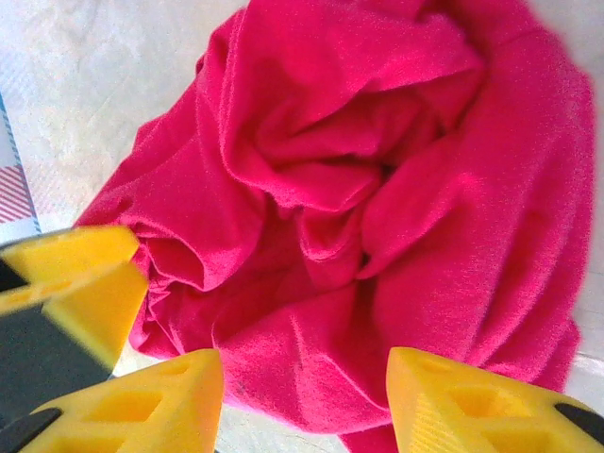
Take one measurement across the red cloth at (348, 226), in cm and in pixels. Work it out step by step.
Actual size ≈ 21.7 cm
Endpoints: (129, 226), (589, 226)
Size in pixels = 589 - 129 = 460 px
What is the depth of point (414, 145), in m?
0.12
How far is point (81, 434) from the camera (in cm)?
5.7
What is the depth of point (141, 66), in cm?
30.4
